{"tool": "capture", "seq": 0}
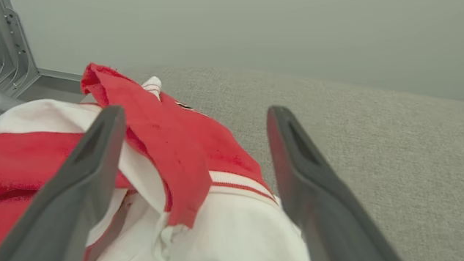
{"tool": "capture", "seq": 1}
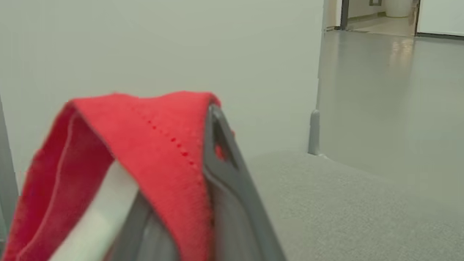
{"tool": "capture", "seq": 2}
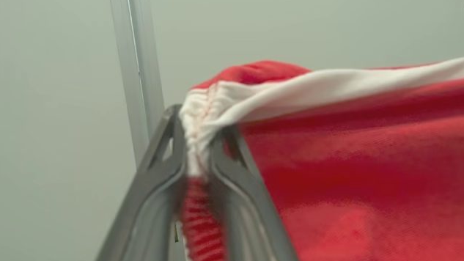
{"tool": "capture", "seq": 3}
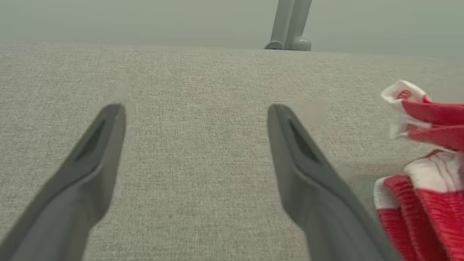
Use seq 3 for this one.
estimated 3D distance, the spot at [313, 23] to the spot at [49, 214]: 0.70m.
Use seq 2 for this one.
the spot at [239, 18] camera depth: 0.73m.
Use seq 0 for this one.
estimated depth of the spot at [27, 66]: 0.82m.
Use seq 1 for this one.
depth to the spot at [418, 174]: 1.59m.
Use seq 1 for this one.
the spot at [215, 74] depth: 0.91m.
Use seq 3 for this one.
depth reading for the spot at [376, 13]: 0.71m.
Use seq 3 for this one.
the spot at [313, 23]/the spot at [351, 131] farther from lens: The spot at [313, 23].
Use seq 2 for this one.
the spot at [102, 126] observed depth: 0.60m.
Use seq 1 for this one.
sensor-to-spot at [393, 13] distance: 4.67m.
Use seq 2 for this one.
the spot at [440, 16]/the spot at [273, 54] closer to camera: The spot at [273, 54].
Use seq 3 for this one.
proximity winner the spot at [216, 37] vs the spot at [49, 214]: The spot at [49, 214].
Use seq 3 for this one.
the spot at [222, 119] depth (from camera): 0.26m.
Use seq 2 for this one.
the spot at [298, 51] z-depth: 0.80m.
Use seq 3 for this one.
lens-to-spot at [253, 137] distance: 0.25m.
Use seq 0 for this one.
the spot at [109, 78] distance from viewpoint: 0.21m.
